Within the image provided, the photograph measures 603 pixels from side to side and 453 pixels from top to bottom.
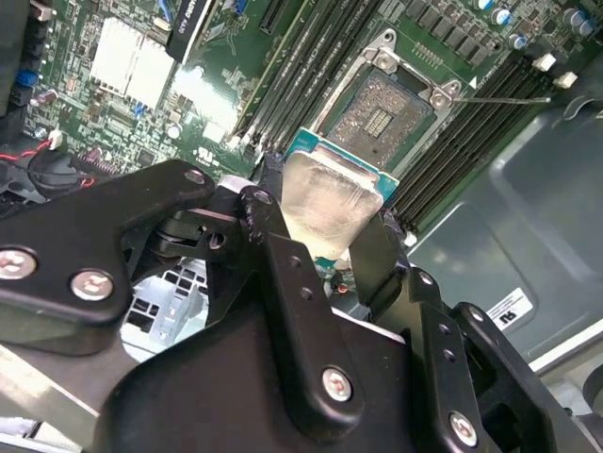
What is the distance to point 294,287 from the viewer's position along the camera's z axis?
0.258ft

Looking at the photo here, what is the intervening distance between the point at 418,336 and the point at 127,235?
0.070 m

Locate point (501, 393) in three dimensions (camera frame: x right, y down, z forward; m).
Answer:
(0.051, 0.042, 0.093)

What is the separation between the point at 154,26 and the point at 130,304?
222 mm

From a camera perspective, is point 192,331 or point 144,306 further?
point 144,306

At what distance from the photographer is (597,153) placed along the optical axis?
0.211 metres

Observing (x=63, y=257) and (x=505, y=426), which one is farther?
(x=505, y=426)

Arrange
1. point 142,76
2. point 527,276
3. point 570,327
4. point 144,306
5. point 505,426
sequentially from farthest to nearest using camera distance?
point 144,306 → point 142,76 → point 527,276 → point 570,327 → point 505,426

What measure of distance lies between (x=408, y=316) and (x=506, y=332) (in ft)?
0.462

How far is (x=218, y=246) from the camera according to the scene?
0.107 metres

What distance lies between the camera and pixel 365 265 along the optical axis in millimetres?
142

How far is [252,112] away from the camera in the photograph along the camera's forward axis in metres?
0.257

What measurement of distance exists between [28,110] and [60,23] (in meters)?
0.070

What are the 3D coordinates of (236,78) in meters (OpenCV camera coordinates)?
(-0.042, -0.097, 0.247)

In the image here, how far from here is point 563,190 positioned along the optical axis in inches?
8.56

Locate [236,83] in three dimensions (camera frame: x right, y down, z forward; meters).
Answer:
(-0.042, -0.094, 0.248)

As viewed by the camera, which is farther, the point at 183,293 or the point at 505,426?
the point at 183,293

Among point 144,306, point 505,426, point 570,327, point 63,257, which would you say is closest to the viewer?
point 63,257

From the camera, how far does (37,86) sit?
250 mm

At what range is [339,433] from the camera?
5.8cm

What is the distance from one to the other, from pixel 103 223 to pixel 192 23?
0.428ft

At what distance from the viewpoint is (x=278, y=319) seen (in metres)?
0.072
